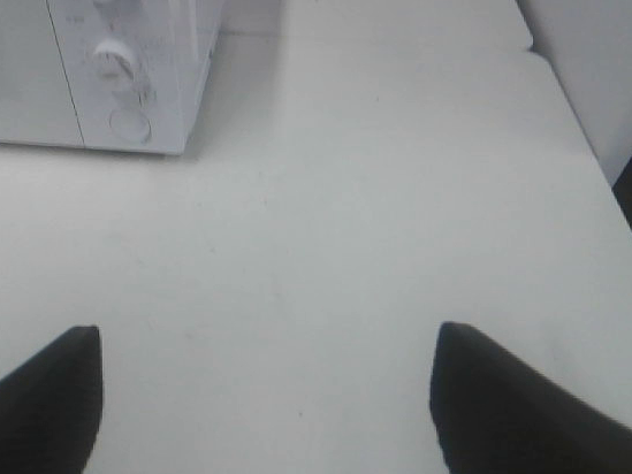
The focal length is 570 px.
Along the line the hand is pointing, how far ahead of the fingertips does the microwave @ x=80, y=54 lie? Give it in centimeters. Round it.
38
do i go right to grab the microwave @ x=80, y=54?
No
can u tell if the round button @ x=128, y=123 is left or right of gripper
left
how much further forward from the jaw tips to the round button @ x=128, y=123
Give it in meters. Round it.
0.41
